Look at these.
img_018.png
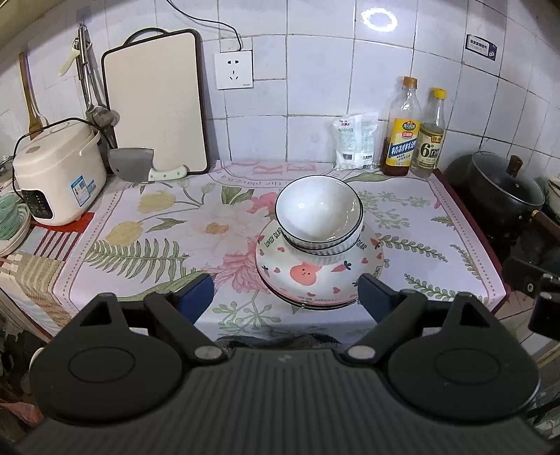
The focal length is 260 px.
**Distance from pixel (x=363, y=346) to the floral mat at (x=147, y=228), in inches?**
Roughly 21.7 in.

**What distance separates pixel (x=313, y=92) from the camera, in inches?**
It's roughly 22.9 in from the lens.

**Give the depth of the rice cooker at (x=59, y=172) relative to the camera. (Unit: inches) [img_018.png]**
Roughly 16.9 in from the viewpoint.

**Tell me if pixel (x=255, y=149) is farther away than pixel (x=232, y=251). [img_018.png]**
Yes

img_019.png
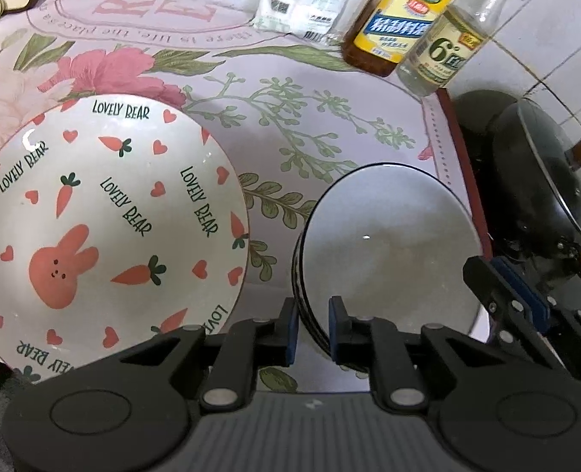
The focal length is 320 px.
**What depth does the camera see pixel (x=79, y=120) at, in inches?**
The camera is 7.4 in from pixel (x=79, y=120).

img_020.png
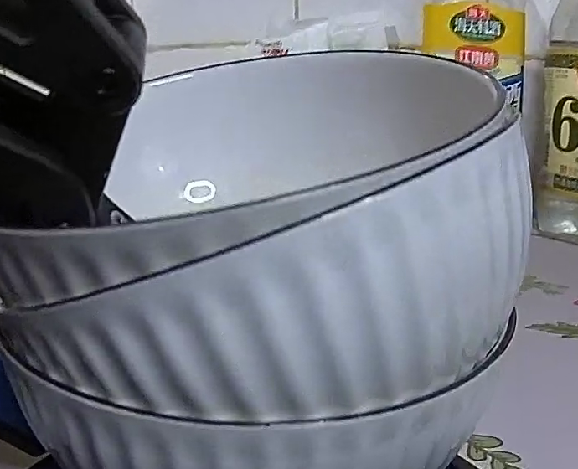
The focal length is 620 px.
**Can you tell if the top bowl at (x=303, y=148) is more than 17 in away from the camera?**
No

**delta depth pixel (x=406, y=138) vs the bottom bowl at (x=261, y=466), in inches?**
2.8 in farther.

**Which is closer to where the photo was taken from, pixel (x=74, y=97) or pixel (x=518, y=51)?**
I'd say pixel (x=74, y=97).

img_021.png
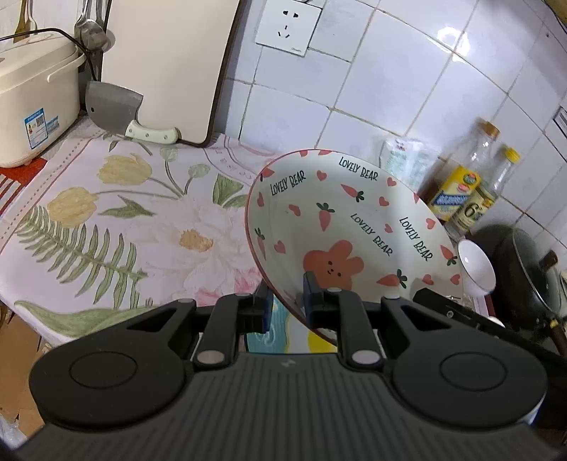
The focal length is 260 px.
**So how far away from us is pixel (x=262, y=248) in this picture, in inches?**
6.5 in from the camera.

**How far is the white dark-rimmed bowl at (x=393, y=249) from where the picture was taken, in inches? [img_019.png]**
Approximately 8.2 in.

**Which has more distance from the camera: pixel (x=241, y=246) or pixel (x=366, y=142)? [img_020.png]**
Pixel (x=366, y=142), it's more distant.

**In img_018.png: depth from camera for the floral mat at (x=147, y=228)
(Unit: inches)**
The camera is 20.3 in from the floral mat at (x=147, y=228).

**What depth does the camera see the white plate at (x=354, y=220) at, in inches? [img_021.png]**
Somewhere near 9.4 in.

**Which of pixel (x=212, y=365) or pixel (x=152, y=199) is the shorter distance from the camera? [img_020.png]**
Pixel (x=212, y=365) is in front.

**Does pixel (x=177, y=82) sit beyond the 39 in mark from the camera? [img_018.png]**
No

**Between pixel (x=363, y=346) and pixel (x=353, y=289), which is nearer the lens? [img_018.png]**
Looks like pixel (x=363, y=346).

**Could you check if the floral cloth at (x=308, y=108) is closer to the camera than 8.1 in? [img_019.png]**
No

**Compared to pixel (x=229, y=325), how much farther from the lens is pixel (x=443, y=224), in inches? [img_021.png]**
It's 17.8 in deeper.

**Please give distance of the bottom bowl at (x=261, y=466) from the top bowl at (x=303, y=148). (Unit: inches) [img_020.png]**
Just about 4.3 in.

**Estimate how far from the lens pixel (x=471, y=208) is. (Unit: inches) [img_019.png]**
Its depth is about 14.6 in.

